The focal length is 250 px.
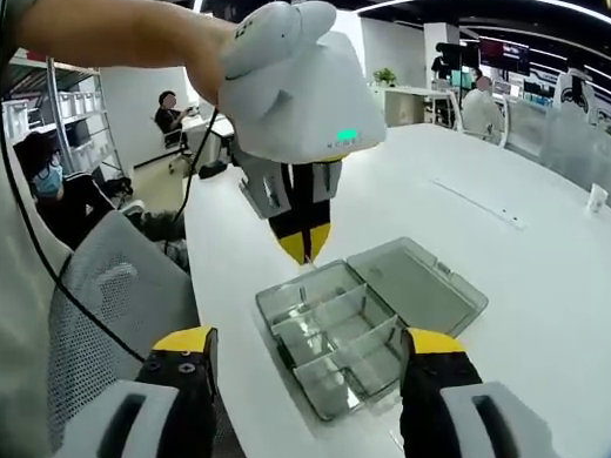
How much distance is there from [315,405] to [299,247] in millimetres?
160

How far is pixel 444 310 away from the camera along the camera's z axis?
0.832ft

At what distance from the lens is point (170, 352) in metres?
0.08

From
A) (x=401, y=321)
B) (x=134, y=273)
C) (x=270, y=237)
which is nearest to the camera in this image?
(x=401, y=321)

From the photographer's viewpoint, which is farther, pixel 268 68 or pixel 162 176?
pixel 162 176

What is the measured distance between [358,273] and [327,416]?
17.7cm

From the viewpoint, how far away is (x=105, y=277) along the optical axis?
0.21 m

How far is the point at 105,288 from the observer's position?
204 mm

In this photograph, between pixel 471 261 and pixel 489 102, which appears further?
pixel 489 102

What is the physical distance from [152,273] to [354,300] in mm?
268

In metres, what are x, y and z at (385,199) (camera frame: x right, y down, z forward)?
(0.171, -0.063, 0.504)

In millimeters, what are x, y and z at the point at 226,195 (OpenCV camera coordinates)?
(-200, -84, 600)

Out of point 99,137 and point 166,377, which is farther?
point 99,137

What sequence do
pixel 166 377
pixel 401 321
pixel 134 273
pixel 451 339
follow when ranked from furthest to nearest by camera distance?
pixel 134 273, pixel 401 321, pixel 451 339, pixel 166 377

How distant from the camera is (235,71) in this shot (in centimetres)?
7.4

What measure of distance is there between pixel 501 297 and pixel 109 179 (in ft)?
13.05

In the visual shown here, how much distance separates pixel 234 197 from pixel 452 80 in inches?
163.69

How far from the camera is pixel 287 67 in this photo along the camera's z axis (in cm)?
7.5

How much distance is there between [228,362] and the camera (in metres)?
0.24

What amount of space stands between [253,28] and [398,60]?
616.0 cm

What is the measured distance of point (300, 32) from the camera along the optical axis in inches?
2.62

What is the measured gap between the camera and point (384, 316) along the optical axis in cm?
25.1

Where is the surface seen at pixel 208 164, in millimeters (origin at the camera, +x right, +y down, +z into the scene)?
(-319, -210, 753)
